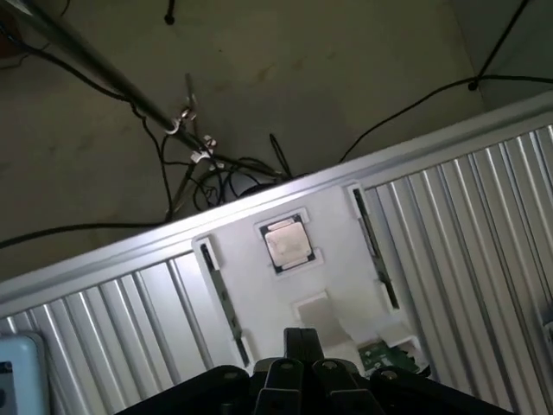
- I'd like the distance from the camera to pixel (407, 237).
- approximately 15.4 inches
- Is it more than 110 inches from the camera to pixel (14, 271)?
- no
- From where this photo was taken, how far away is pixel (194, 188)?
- approximately 44.4 inches
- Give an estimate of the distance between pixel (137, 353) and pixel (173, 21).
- approximately 47.5 inches
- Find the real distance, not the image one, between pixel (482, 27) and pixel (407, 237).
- approximately 46.4 inches
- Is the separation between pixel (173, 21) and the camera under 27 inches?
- no
